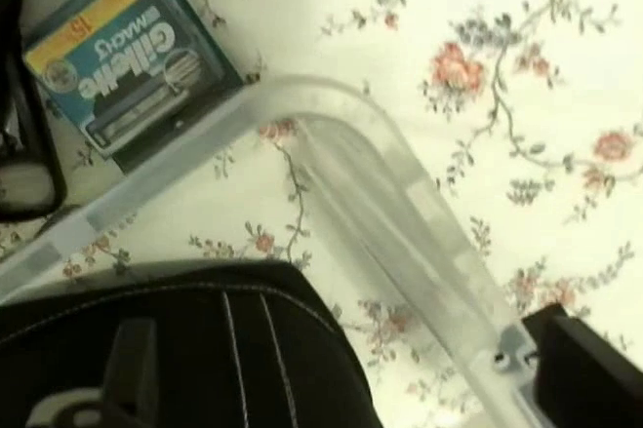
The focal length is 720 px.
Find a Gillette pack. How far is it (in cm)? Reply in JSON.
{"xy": [128, 64], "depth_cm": 42.8}
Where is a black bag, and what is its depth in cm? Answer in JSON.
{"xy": [262, 383], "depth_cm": 41.1}
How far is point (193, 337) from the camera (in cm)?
43.6
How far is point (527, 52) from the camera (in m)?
0.442
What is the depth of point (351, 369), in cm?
48.2
